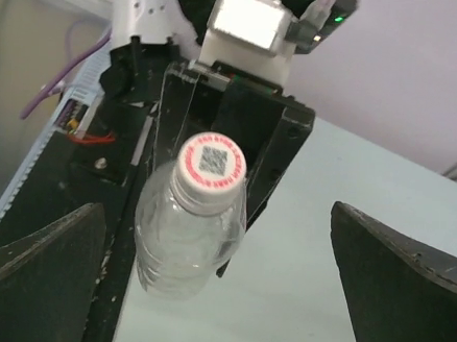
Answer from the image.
How far from the tips of my gripper is the white cap at x=209, y=172 in inches? Round it. Answer: 1 inch
